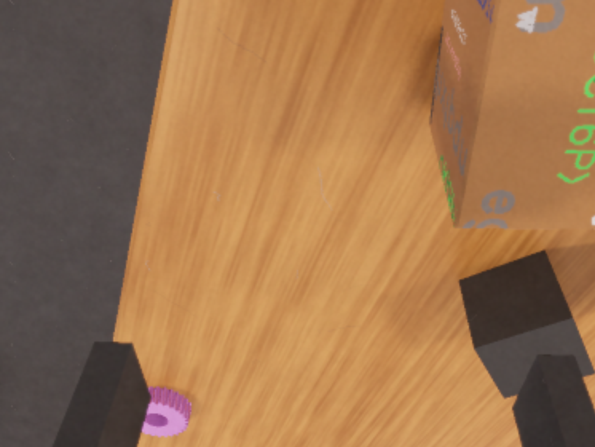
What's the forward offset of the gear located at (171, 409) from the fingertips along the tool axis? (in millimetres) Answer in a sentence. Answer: Along where the gripper points, the separation between its tips and the gear located at (171, 409) is 82 mm.
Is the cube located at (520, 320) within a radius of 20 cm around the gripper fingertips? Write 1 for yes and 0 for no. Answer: 1
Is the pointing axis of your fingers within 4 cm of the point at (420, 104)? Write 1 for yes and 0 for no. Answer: 1
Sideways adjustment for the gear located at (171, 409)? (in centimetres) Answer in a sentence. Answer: Lining my fingers up with the gear located at (171, 409) takes a sideways move of 8.2 cm left.
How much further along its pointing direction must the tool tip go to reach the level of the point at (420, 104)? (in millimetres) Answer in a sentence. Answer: Along the gripper's pointing direction, the point at (420, 104) lies ahead of the fingertips by 97 mm.
